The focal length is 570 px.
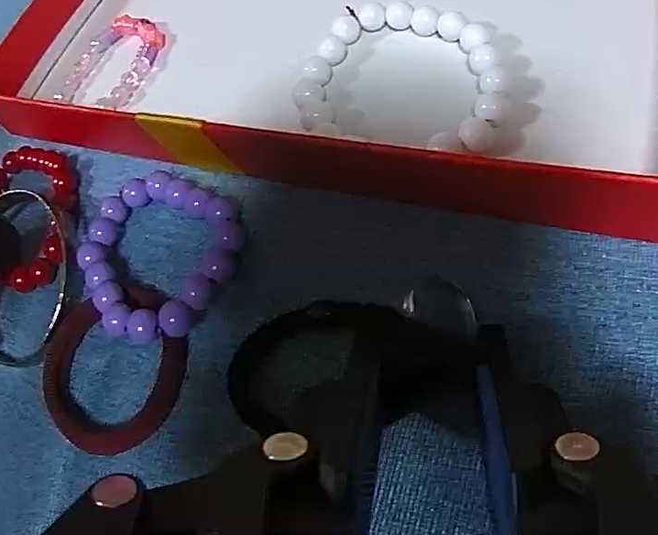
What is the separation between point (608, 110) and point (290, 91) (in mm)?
99

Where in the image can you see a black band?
(268, 363)

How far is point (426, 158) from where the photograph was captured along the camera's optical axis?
121 mm

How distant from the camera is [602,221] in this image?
12.3cm

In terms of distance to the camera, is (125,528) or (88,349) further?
(88,349)

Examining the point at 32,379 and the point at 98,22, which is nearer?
the point at 32,379

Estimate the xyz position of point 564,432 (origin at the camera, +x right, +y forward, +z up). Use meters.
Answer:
(0.036, 0.082, -0.028)

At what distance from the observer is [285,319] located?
0.147m

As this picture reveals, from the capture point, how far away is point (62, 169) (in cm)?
19.4

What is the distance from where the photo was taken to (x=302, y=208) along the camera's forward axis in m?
0.158

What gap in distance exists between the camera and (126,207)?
0.573 feet

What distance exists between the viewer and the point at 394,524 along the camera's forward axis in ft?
0.394

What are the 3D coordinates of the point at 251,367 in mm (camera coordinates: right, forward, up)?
(-20, 144, -26)

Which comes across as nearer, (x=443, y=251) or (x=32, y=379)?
(x=443, y=251)

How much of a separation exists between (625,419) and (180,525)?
9.4 cm

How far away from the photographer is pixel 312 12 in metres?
0.188

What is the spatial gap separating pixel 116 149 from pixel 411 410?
13.3 cm

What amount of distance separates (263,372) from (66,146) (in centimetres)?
13.1
